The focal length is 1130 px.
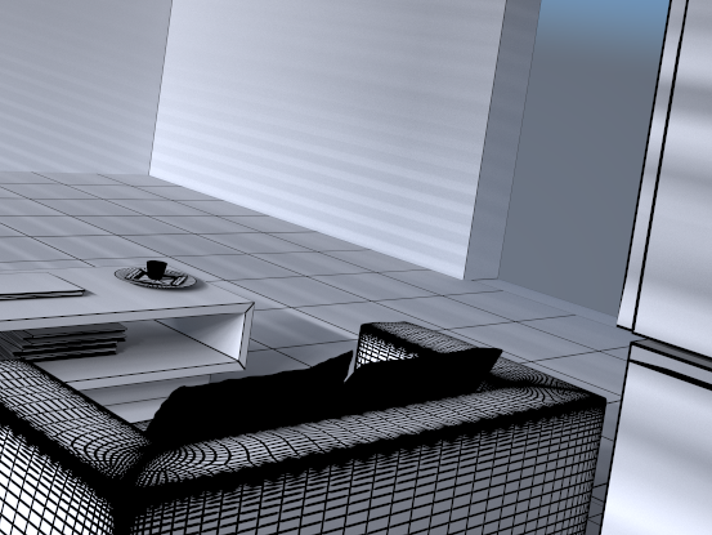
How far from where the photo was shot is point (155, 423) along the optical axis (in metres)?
2.68

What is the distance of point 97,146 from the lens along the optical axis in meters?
10.0

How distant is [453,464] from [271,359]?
7.91 ft

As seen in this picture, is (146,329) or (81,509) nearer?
(81,509)

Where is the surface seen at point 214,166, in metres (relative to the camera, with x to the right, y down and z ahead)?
(-1.20, -0.86, 9.72)

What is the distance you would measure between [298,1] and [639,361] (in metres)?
7.90

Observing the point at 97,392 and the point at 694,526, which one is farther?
the point at 97,392

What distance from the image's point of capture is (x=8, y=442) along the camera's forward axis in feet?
8.71

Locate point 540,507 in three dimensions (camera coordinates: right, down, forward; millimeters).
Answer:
(526, 676, 3299)

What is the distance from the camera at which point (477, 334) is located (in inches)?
247

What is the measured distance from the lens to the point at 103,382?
4281mm

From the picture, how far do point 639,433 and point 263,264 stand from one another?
6043mm

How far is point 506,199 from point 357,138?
130 cm

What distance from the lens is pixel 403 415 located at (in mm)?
3020

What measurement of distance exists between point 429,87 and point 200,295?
3667mm

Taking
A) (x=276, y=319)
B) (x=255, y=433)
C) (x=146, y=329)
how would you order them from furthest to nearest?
1. (x=276, y=319)
2. (x=146, y=329)
3. (x=255, y=433)

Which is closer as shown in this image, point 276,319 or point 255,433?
point 255,433

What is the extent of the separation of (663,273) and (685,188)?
0.33 ft

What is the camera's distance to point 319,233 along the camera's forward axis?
8680 millimetres

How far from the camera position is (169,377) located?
4473mm

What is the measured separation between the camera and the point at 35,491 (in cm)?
257

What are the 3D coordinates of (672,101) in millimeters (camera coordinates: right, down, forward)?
(364, -189, 1270)

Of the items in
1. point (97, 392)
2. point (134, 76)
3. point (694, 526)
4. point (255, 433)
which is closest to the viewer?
point (694, 526)
